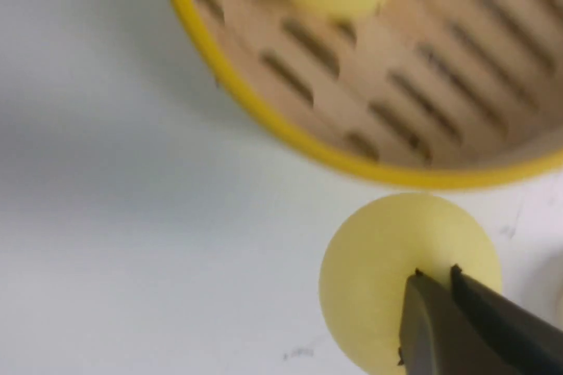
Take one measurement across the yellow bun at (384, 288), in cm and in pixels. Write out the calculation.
Physical size ≈ 5.0 cm
Edges: (332, 334), (470, 215)
Size in the image = √((470 − 332)² + (334 − 215)²) = 182 px
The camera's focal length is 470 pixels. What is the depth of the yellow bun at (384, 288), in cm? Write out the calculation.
Distance from the camera = focal length × physical size / size in the image = 470 × 5.0 / 182 = 12.9 cm
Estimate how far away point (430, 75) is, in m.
0.196
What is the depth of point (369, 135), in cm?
20.7
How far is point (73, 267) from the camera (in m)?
0.264
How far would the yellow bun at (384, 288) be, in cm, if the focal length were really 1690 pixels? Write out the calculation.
Distance from the camera = focal length × physical size / size in the image = 1690 × 5.0 / 182 = 46.4 cm
